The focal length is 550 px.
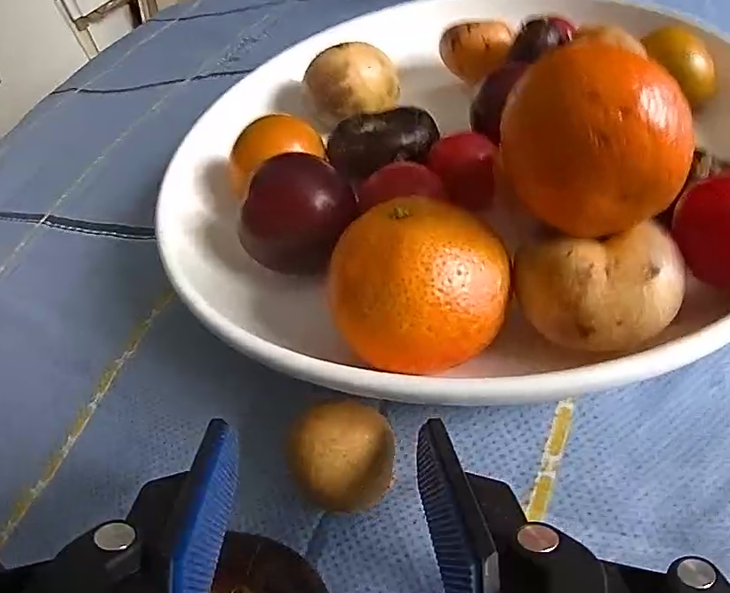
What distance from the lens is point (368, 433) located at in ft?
0.425

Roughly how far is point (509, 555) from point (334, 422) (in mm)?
63

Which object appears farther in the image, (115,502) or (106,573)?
(115,502)

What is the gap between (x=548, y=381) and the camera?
0.348 feet

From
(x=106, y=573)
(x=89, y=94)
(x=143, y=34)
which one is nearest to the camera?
(x=106, y=573)

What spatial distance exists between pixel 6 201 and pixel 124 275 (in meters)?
0.206

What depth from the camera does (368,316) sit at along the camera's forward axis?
0.128 meters

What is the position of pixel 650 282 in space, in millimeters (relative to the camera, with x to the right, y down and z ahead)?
(66, -3, 115)

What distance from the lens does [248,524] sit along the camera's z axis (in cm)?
14.2

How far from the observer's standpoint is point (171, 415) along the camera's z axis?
17.5 cm

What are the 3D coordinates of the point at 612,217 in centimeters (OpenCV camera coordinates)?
(5.5, -1.7, 11.3)

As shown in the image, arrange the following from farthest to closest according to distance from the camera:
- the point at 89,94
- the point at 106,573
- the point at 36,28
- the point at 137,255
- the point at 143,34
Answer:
the point at 36,28, the point at 143,34, the point at 89,94, the point at 137,255, the point at 106,573

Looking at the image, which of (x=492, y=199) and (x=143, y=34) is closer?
(x=492, y=199)

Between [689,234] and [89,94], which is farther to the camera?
[89,94]

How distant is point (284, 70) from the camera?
0.871 ft

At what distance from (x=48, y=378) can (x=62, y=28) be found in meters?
1.446

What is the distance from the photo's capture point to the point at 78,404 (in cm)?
19.1

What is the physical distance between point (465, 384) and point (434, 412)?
1.68 inches

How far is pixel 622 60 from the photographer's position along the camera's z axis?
0.101 metres

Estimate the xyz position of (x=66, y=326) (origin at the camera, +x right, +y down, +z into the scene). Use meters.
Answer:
(-0.137, 0.014, 0.226)

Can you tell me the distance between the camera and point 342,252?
0.137m

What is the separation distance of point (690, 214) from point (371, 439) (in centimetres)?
9.7

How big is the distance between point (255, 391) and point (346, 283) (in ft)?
0.204
